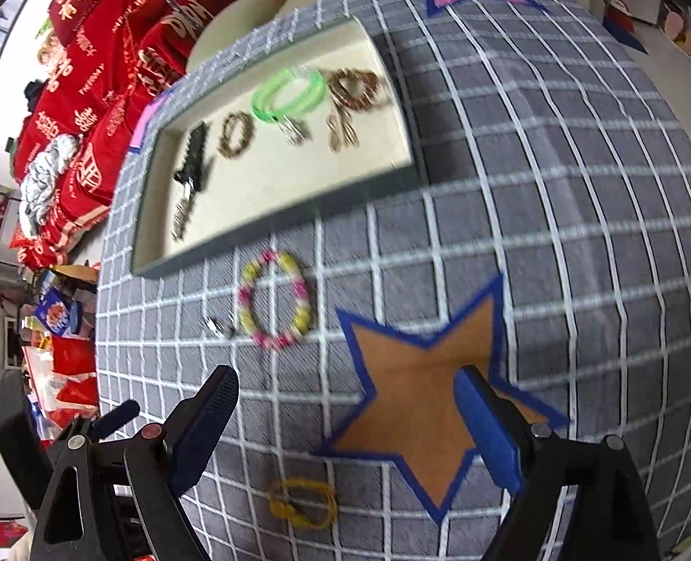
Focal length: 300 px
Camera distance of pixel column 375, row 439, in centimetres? 16.7 cm.
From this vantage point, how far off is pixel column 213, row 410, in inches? 3.3 in.
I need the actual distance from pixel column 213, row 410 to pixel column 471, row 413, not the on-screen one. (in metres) 0.087 m.
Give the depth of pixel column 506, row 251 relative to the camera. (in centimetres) 15.9 cm.
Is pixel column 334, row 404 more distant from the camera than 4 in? Yes.
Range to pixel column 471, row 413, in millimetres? 88 mm.
